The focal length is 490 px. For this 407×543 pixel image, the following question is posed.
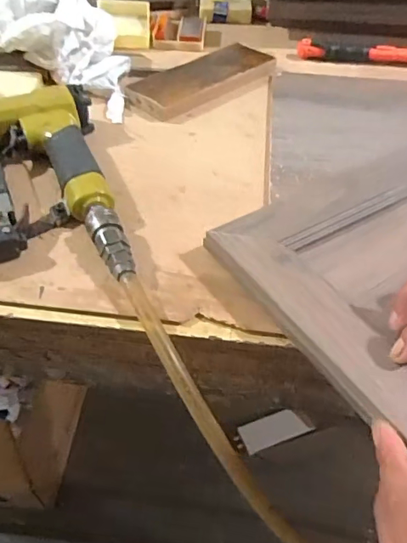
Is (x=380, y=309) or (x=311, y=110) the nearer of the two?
(x=380, y=309)

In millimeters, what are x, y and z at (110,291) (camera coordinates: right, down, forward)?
(-67, 14, 345)

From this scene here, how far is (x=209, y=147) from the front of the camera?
0.475 m

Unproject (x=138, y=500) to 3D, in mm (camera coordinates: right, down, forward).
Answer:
(-140, 482, 1030)

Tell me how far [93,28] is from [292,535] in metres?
0.518

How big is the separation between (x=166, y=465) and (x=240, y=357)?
85.0 centimetres

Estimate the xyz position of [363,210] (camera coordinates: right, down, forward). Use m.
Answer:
(0.123, -0.048, 0.383)

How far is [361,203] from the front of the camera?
15.24 inches

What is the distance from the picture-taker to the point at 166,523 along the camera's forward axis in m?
0.999

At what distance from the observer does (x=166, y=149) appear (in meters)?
0.475

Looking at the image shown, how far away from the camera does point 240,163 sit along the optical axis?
0.461 m

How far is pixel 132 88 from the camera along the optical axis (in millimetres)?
521

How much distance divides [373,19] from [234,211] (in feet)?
1.327

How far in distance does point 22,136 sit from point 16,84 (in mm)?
120

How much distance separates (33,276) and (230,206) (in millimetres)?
173

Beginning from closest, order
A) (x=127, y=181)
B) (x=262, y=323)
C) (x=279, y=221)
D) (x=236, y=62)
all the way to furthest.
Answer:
(x=262, y=323) < (x=279, y=221) < (x=127, y=181) < (x=236, y=62)

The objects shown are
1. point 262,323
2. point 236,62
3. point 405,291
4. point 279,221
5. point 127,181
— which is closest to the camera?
point 405,291

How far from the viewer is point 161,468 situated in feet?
3.579

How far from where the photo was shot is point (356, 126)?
1.649 ft

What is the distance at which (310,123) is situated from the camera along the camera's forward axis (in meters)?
0.509

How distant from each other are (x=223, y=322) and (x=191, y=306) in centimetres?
2.4

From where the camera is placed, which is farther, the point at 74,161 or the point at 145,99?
the point at 145,99
